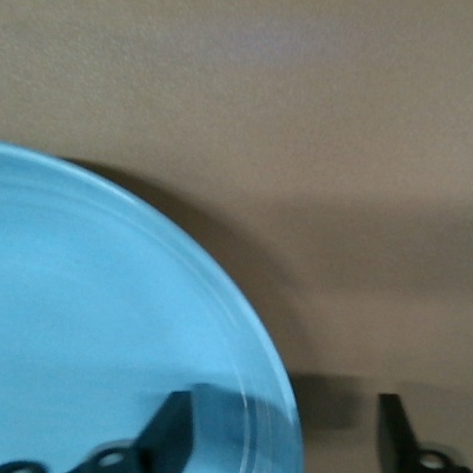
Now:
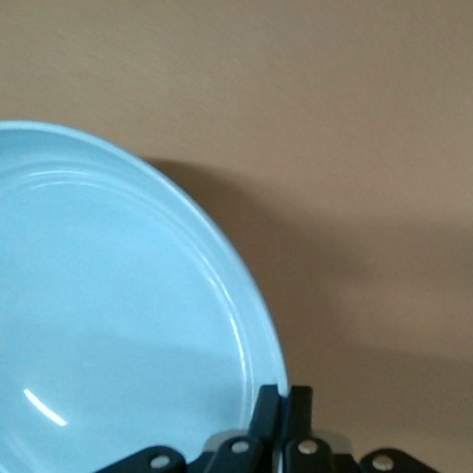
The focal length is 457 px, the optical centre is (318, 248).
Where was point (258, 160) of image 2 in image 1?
[138, 103]
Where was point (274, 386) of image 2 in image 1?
on the gripper
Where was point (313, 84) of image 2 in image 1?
out of view
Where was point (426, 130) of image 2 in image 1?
[390, 50]
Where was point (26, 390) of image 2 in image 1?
out of view
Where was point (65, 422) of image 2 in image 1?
out of view
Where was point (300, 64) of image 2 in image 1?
out of view
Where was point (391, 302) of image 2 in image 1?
[348, 311]
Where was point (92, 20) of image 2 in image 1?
out of view
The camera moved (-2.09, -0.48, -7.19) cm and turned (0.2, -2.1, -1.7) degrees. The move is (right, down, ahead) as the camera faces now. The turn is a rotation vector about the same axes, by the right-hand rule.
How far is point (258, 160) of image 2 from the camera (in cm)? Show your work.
Match in image 1: (138, 103)
Lens distortion: small
Corrected for the turn = (138, 103) rotated by (-0.2, 2.1, 1.7) degrees = (162, 102)
Shift in x = 162 − 258 = -96 px
Pixels from centre = 162 − 318 = -156 px
Depth = (focal length × move right − pixels from centre × move ahead) ÷ shift = (457 × (-2.09) − (-156) × (-7.19)) ÷ (-96) = (-955.13 − 1121.64) ÷ (-96) = -2076.77 ÷ (-96) = 21.6 cm
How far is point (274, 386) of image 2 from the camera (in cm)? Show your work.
Match in image 1: it moves with the camera, so can't triangulate
Depth ≈ 15.5 cm
